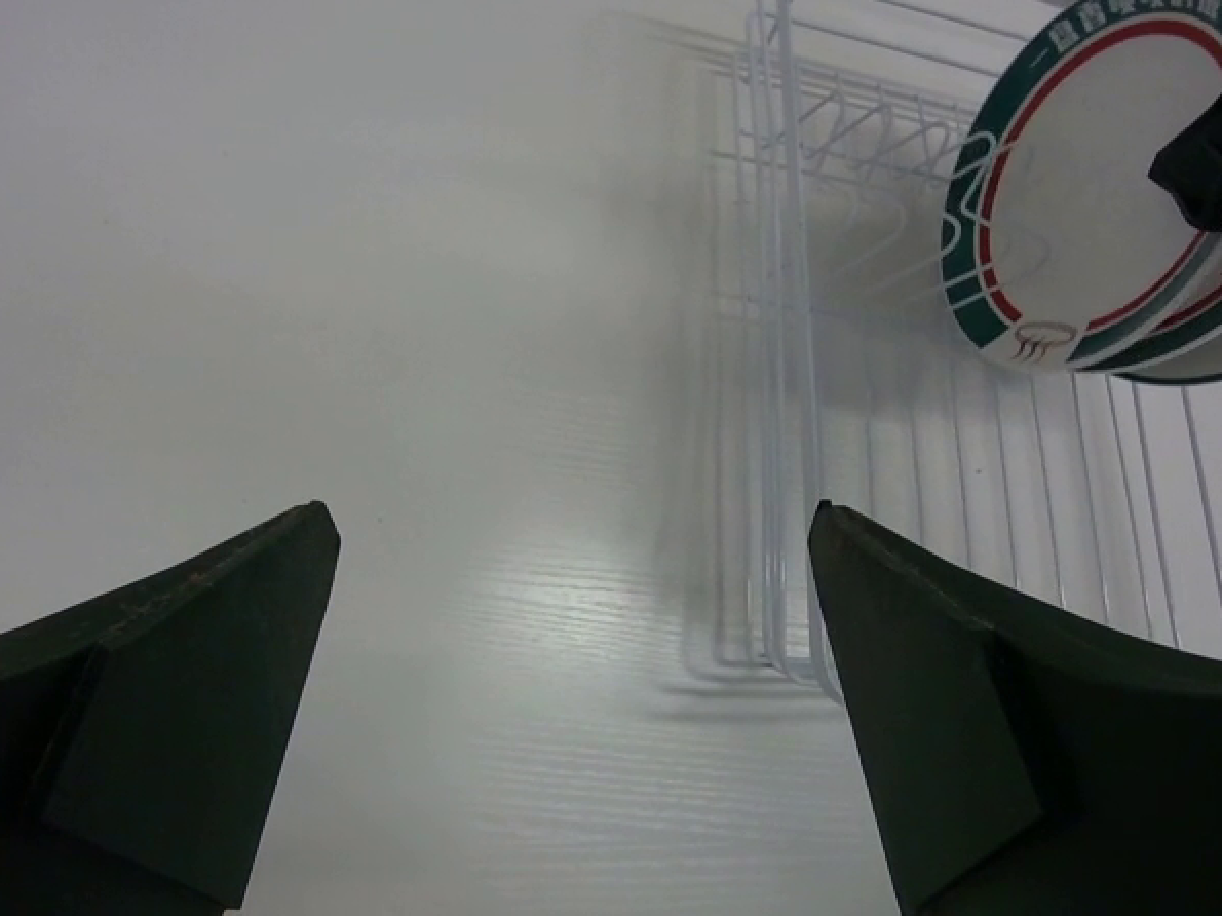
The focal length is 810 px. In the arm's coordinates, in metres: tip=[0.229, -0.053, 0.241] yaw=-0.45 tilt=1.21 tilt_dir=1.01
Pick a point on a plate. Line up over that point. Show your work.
Plate: at (1075, 257)
Where the gripper would land: (439, 628)
Offset right in the picture: about 0.317 m
Offset up in the picture: about 0.188 m
Picture right, in the arm's axes = (cos(yaw), sin(yaw)) = (cos(-0.45), sin(-0.45)) = (0.900, -0.435)
Picture up, in the arm's axes = (-sin(yaw), cos(yaw)) = (0.435, 0.900)
Move = offset right * picture right + offset up * picture up = 0.317 * (0.900, -0.435) + 0.188 * (0.435, 0.900) = (0.367, 0.031) m
Goal = tip + move = (0.229, -0.053) + (0.367, 0.031) = (0.596, -0.022) m
Length of the move = sqrt(0.367^2 + 0.031^2) = 0.368 m
Lined up already (within 0.02 m)? 0.368 >= 0.02, so no
